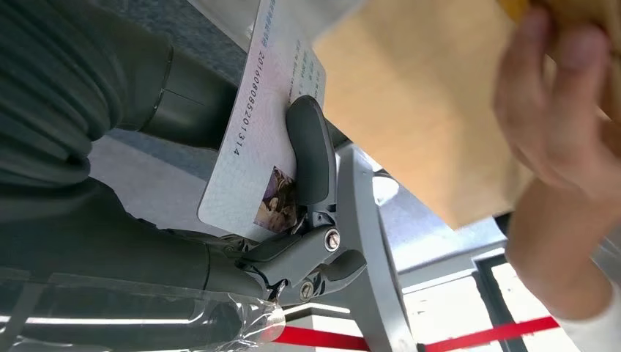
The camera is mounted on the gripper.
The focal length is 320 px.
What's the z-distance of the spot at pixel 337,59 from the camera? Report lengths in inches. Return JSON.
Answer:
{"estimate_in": 9.9}
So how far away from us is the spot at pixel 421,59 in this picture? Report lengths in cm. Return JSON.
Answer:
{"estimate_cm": 26.1}
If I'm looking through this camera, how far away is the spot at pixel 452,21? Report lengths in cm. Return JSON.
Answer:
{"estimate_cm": 23.6}
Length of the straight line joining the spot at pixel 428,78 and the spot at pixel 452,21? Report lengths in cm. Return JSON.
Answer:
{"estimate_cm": 5.2}
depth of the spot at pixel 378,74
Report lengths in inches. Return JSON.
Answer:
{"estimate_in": 10.6}
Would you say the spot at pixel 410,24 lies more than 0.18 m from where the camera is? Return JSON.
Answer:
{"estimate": true}
